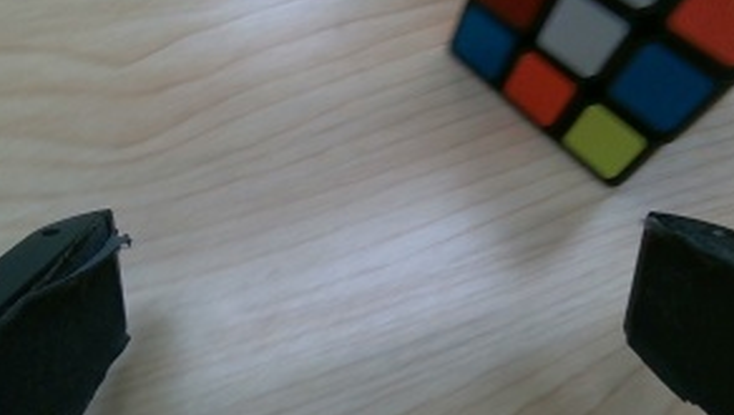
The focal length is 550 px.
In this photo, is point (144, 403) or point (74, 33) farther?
point (74, 33)

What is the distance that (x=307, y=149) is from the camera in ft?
0.42

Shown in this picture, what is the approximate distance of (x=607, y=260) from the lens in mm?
127

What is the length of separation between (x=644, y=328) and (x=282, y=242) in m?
0.07

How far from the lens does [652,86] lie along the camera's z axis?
0.12 m

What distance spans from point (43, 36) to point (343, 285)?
0.10 metres

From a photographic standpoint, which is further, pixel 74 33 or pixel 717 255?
pixel 74 33

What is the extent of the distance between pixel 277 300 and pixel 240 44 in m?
0.07

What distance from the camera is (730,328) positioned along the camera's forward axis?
2.94 inches

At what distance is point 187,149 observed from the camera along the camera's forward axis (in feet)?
0.41

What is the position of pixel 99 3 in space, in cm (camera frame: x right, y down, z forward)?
(-7.2, -5.5, 14.2)

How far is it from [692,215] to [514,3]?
6.6 centimetres

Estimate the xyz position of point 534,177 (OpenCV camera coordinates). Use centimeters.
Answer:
(4.0, -0.7, 13.5)

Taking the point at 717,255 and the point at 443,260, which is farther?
the point at 443,260

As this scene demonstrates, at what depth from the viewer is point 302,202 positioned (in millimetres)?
122

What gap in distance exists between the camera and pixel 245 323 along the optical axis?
0.348 feet

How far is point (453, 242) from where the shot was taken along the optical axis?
0.403ft
